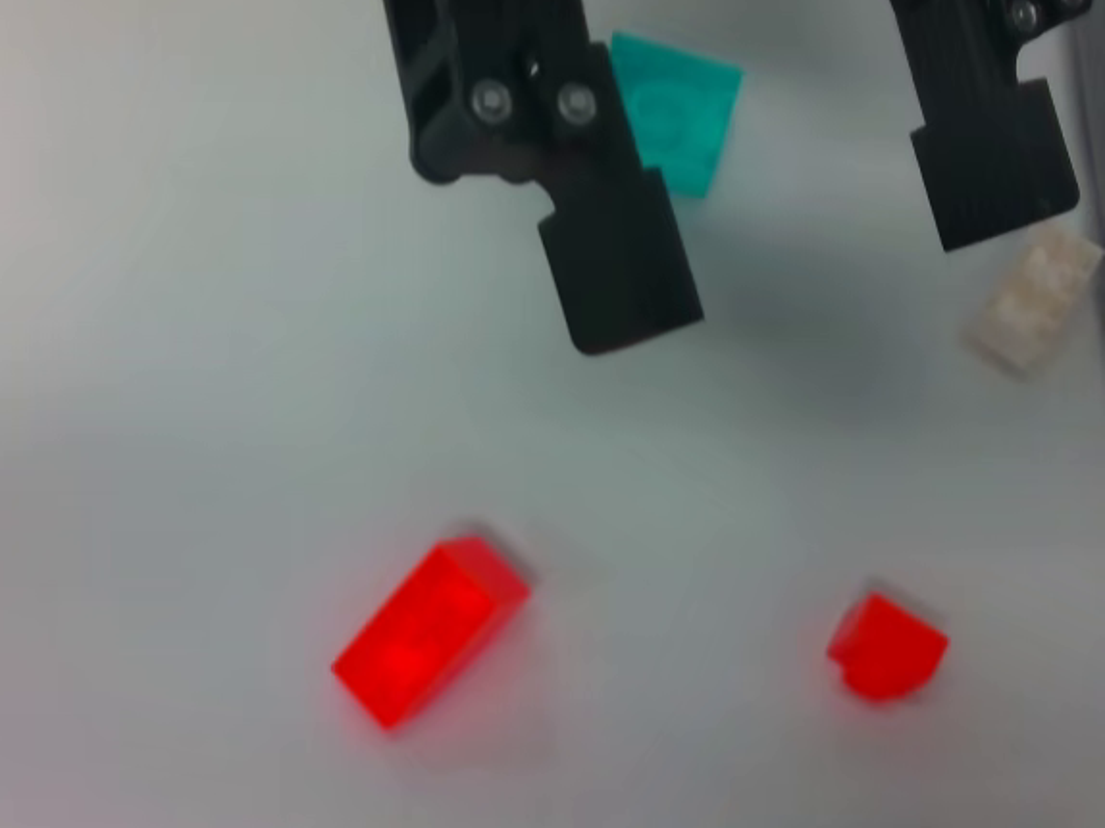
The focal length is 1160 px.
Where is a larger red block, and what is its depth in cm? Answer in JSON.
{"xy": [434, 630], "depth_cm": 20.4}
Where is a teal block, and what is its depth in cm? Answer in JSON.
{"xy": [680, 110], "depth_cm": 26.1}
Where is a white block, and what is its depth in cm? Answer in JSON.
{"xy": [1032, 316], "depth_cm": 24.8}
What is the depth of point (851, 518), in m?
0.236
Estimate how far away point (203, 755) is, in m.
0.209
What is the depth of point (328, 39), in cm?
27.9
